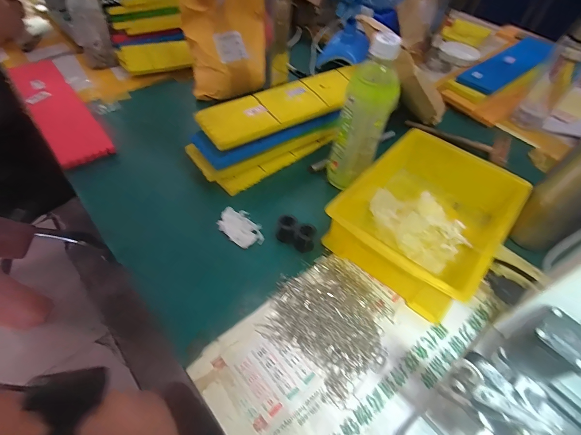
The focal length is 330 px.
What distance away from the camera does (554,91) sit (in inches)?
24.90

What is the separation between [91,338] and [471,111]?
3.999 ft

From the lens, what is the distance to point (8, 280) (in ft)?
2.868

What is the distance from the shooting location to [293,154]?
55.1 cm

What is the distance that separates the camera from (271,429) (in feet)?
1.033

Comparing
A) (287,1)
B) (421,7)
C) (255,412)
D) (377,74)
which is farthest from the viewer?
(421,7)

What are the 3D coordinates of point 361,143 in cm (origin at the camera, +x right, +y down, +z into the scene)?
(9.5, -10.0, 44.9)

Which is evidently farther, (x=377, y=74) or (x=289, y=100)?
(x=289, y=100)

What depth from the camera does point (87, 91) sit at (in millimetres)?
645

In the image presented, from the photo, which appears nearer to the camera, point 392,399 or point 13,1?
point 392,399

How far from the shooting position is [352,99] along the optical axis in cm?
41.8

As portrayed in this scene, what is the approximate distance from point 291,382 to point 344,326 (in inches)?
3.28

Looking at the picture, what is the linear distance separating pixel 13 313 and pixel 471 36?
4.939 feet

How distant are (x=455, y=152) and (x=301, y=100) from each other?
0.803 ft

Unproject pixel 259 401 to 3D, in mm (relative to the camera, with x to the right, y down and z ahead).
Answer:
(-31, 183, 329)

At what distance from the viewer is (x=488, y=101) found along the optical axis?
2.193 ft

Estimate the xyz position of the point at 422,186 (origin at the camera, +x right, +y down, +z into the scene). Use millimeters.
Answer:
(203, -48, 517)

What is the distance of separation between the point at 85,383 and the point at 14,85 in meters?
0.598

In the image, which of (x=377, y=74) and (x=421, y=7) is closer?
(x=377, y=74)

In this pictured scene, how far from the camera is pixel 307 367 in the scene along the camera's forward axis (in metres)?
0.352

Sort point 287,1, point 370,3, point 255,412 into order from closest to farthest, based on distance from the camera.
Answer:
point 255,412, point 287,1, point 370,3

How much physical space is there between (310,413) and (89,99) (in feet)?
2.189

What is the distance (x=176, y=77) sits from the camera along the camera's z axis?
690mm
